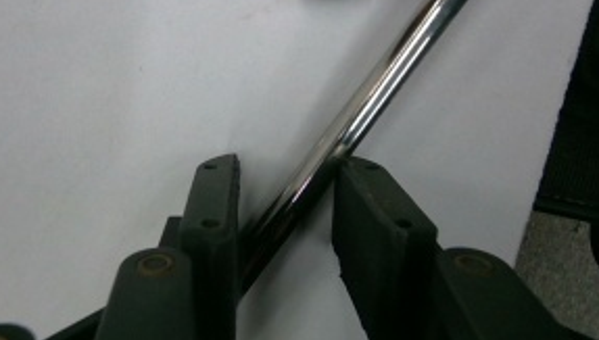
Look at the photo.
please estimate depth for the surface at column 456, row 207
Approximately 11.4 cm.
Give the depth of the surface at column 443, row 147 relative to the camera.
Around 11.2 cm.
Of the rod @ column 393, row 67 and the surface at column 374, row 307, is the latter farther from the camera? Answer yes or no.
No.
